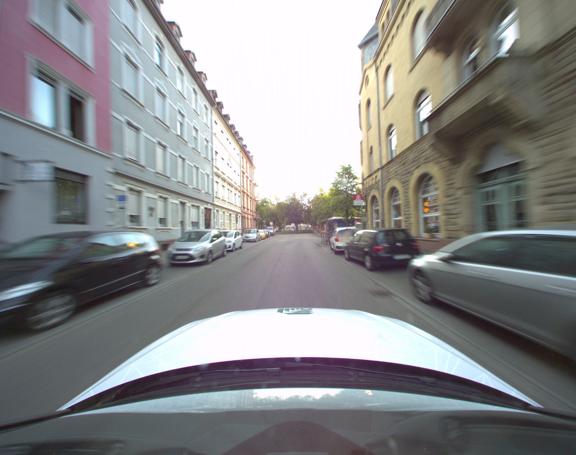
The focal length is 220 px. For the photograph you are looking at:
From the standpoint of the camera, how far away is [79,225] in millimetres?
8878

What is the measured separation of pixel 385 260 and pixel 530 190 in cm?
400

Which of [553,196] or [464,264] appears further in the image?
[553,196]

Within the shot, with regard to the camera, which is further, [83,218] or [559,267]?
[83,218]

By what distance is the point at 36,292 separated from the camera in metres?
3.33

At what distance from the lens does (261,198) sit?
186 feet

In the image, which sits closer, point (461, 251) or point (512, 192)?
point (461, 251)

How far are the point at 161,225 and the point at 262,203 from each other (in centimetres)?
3965

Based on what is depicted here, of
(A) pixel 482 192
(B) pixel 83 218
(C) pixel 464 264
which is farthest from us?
(B) pixel 83 218

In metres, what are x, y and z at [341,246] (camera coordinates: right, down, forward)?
(2.70, 1.13, 11.88)

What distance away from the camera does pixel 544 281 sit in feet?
7.26

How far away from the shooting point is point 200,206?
2047cm

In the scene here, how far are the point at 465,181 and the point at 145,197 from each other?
15.8 meters

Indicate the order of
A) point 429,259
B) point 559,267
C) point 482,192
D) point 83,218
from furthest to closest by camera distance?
point 83,218, point 482,192, point 429,259, point 559,267

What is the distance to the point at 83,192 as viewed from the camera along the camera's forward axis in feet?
30.5

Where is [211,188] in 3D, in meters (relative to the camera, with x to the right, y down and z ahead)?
(-8.80, -4.04, 23.43)

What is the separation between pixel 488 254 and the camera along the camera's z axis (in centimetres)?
298

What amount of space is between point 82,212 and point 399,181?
1602cm

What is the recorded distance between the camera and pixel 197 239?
453 inches

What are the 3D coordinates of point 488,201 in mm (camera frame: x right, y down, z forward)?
(6634, -811, 7280)

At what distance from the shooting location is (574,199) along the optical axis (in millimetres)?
4755

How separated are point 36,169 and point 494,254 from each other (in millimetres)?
11744

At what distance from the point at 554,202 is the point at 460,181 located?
2.95 m
